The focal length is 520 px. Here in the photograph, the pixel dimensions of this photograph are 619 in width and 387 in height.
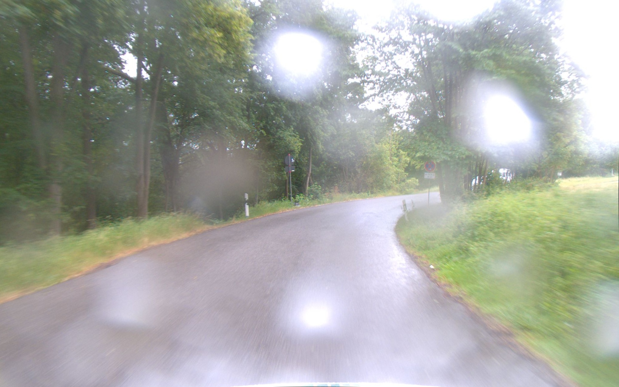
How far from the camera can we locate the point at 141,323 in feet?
19.1

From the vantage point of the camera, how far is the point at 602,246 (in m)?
7.09

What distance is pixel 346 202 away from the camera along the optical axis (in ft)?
122

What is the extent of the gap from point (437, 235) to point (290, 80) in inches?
906

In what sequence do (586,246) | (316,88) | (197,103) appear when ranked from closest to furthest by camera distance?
(586,246), (197,103), (316,88)

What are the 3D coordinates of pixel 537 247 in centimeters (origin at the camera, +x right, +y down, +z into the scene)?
(334, 81, 779)

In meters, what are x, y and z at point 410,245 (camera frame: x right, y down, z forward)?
(2.59, 1.42, 14.10)

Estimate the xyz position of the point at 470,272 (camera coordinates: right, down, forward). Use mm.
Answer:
(2700, 1358, 9038)

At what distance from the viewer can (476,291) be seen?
7.79 meters

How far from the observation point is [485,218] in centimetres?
1137

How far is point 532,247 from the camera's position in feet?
27.5

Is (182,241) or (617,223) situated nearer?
(617,223)

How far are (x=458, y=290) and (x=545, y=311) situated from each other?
5.93 ft

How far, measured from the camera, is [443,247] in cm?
1179

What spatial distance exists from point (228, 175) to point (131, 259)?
2807 centimetres

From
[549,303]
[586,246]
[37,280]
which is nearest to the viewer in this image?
[549,303]

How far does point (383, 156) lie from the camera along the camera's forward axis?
56.1 meters

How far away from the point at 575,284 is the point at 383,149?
48563mm

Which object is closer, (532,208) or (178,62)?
(532,208)

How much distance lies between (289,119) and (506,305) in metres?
30.1

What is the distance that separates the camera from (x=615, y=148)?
7841 centimetres

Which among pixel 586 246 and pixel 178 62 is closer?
pixel 586 246

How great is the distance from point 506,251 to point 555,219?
1.72 meters
